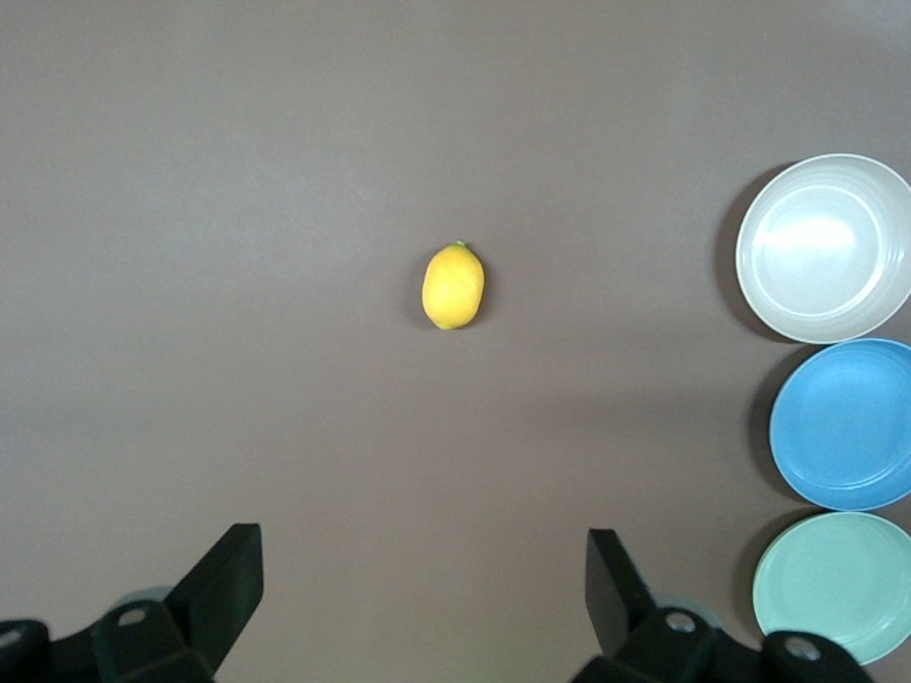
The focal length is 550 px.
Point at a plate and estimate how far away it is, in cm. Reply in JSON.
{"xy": [840, 426], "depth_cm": 62.4}
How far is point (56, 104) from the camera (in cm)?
59.0
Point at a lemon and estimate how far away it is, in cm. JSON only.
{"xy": [453, 278], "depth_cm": 55.7}
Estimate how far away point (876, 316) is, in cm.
59.5
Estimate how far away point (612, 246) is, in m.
0.605
